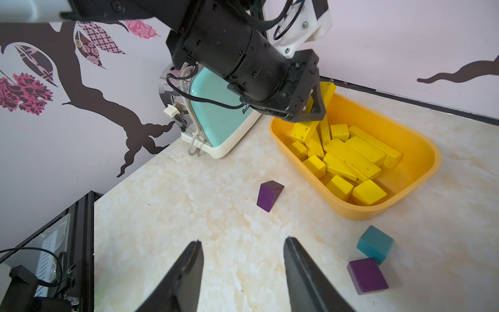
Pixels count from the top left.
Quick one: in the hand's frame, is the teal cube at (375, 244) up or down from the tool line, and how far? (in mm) The TCP, moving up or down in the end effector's frame to center on the teal cube at (375, 244), needs to go 110 millimetres down.
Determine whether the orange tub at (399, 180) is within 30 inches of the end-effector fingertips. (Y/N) Y
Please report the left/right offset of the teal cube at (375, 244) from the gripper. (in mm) About 166 millimetres to the right, I think.
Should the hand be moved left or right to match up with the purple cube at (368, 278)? I'm going with right.
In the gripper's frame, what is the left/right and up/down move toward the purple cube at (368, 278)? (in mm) You'd move 146 millimetres to the right and 131 millimetres down.
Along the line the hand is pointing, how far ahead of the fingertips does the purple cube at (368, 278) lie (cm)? Around 5.9 centimetres forward.
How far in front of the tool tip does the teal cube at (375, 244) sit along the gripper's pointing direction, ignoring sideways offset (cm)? Around 8.7 centimetres forward.
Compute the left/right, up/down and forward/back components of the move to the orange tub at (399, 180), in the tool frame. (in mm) The TCP reaches the orange tub at (399, 180) after a tool-frame translation of 253 millimetres to the right, 81 millimetres down and 174 millimetres forward.
